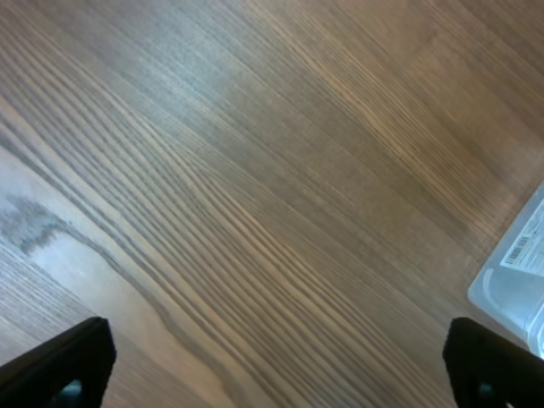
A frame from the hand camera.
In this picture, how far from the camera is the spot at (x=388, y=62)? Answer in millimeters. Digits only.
309
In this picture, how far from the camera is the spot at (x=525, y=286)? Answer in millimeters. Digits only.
249
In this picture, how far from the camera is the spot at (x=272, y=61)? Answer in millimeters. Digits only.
307
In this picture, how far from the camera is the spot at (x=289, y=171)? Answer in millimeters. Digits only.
311
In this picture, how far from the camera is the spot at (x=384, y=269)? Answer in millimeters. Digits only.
318
